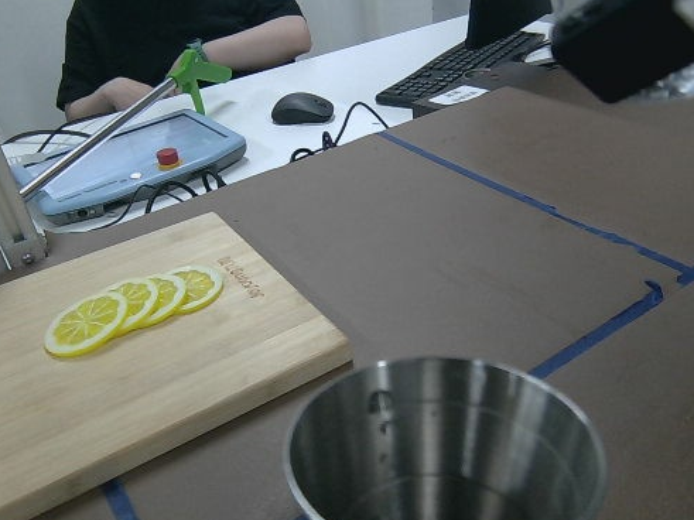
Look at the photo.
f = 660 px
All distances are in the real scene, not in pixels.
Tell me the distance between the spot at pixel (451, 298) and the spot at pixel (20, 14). 222.1 centimetres
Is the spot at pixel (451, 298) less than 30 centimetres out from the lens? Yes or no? no
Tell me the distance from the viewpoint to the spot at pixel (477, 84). 97.6 centimetres
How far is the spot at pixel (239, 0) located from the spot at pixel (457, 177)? 106.4 centimetres
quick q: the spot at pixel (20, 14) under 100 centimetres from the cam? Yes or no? no
